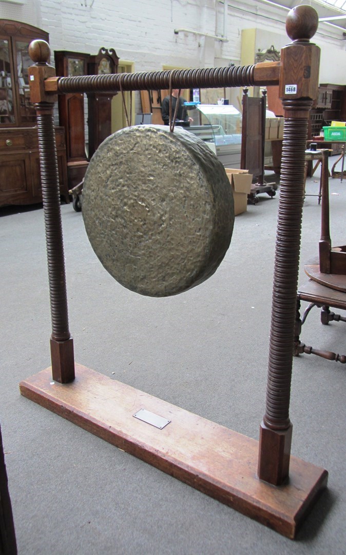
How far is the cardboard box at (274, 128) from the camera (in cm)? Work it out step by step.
Opposite edges: (273, 118), (273, 139)
Real span ≈ 38.9 cm
Span in the image = 139 - 118 = 21 px
Focal length ≈ 480 px
Distance from the camera = focal length * real span / span in the image = 480 * 38.9 / 21 = 889.1 cm
